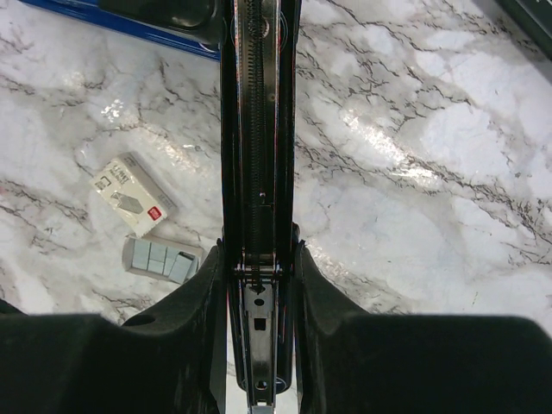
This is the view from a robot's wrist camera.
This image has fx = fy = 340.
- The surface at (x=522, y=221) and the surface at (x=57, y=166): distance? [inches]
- Looks like 13.6 inches.
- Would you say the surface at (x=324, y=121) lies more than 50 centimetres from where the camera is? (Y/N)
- N.
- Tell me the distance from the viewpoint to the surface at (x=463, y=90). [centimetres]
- About 22.0 centimetres.
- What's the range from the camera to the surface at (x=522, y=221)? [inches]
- Roughly 9.6 inches from the viewpoint.
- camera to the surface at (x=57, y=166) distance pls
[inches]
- I'd say 9.9 inches.
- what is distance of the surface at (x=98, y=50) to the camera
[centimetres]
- Approximately 22.6 centimetres.
